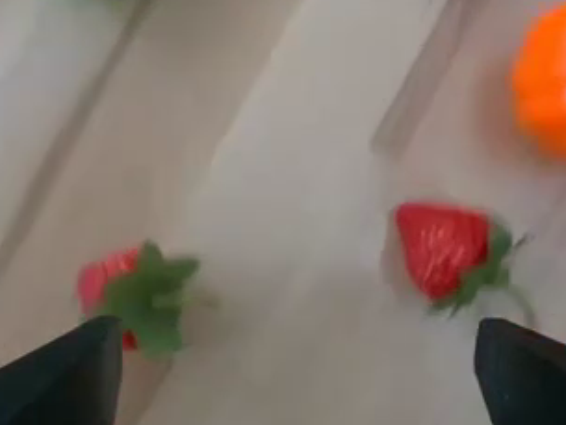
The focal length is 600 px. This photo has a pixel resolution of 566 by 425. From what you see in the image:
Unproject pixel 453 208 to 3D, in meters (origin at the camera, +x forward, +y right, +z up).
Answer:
(0.189, 0.052, 0.001)

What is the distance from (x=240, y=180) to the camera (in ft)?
0.679

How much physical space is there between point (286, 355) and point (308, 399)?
0.055 feet

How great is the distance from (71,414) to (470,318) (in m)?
0.157

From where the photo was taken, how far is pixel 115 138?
0.206 meters

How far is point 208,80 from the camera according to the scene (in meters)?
0.209

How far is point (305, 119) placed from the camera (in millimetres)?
209

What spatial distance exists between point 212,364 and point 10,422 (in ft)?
0.464

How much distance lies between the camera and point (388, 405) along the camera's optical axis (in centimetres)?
20.3

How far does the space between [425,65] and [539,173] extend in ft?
0.175

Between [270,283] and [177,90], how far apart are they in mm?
74

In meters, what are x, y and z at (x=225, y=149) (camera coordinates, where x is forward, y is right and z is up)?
(0.207, -0.020, 0.022)

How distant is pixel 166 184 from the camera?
0.206 m

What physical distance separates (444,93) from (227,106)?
0.075 m

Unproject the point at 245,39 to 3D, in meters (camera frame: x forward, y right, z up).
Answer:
(0.210, -0.013, 0.060)

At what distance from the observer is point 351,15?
21.2 centimetres

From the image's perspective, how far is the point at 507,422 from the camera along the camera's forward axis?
97mm

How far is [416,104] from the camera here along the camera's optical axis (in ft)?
0.692
